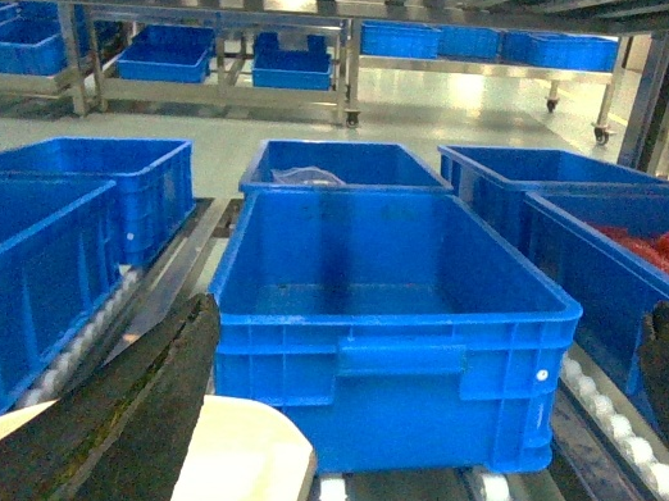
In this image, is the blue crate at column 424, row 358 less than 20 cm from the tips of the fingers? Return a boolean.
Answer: False
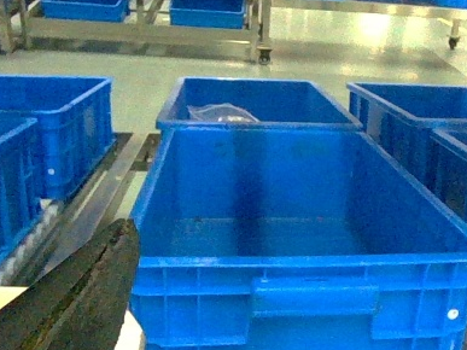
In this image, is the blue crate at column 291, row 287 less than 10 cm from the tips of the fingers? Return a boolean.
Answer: False
